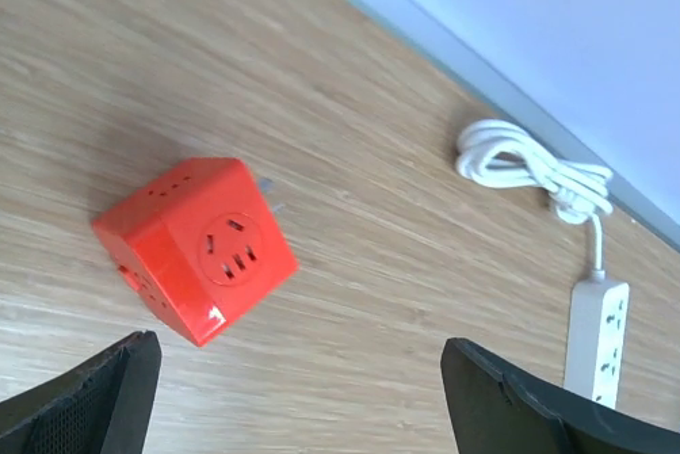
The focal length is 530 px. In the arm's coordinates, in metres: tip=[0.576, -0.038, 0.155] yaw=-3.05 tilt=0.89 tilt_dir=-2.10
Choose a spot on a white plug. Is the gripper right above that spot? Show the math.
White plug: at (600, 302)
Going straight down, the gripper lands at: (183, 293)
Error right in the image ≈ 0.411 m
Error up in the image ≈ -0.068 m
Image right, in the arm's axes = (cos(yaw), sin(yaw)) = (cos(-3.05), sin(-3.05)) = (-0.996, -0.091)
Image up, in the arm's axes = (-sin(yaw), cos(yaw)) = (0.091, -0.996)
Move = error right × image right + error up × image up = 0.411 × (-0.996, -0.091) + (-0.068) × (0.091, -0.996) = (-0.416, 0.030) m
New position = tip + move = (0.576, -0.038) + (-0.416, 0.030) = (0.160, -0.008) m
Length of the move = √((-0.416)² + 0.030²) = 0.417 m
Lined up (within 0.02 m)? 0.417 ≥ 0.02, so no
